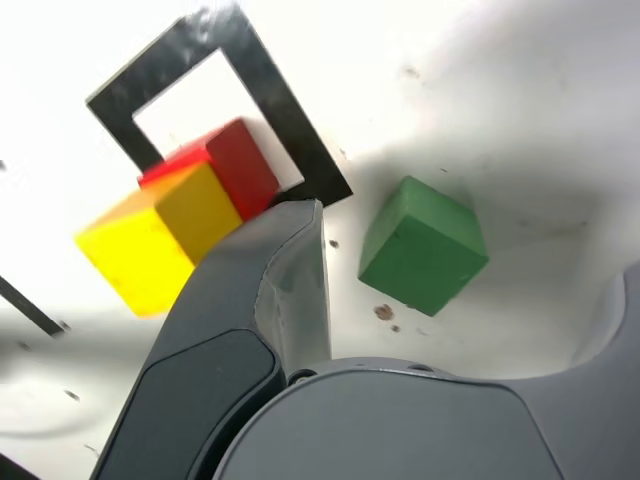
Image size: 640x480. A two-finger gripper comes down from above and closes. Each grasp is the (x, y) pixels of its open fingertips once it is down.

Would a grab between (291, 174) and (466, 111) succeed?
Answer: No

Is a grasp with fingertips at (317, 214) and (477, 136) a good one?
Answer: No

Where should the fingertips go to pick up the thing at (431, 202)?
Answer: [[341, 253], [500, 193]]

